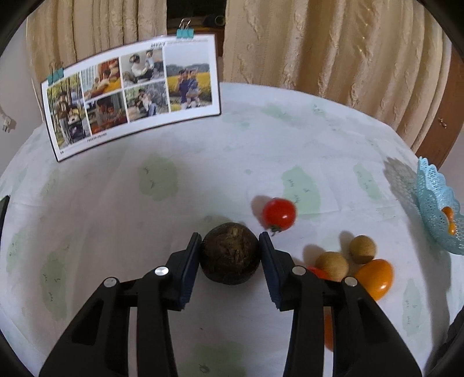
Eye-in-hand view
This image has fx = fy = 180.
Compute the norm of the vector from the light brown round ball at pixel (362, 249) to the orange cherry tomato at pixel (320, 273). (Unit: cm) 6 cm.
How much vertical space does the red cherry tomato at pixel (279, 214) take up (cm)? 2 cm.
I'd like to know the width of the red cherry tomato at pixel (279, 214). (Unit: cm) 3 cm.
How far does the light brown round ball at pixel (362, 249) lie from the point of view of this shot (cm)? 12 cm.
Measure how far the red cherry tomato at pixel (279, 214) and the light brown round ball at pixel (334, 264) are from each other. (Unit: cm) 6 cm.
